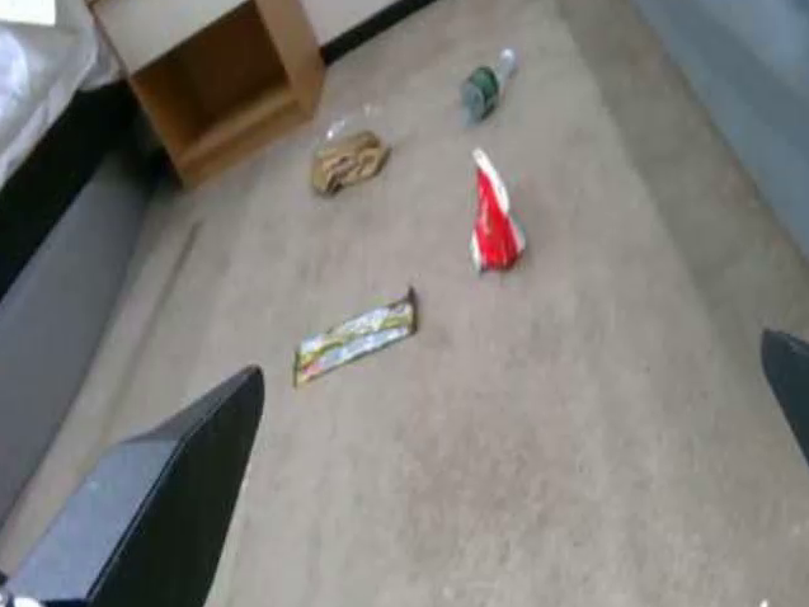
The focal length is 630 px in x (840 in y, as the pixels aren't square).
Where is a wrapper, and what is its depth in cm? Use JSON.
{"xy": [357, 337], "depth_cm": 92.5}
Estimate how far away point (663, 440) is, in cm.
60.7
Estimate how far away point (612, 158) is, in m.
0.958
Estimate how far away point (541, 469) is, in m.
0.652
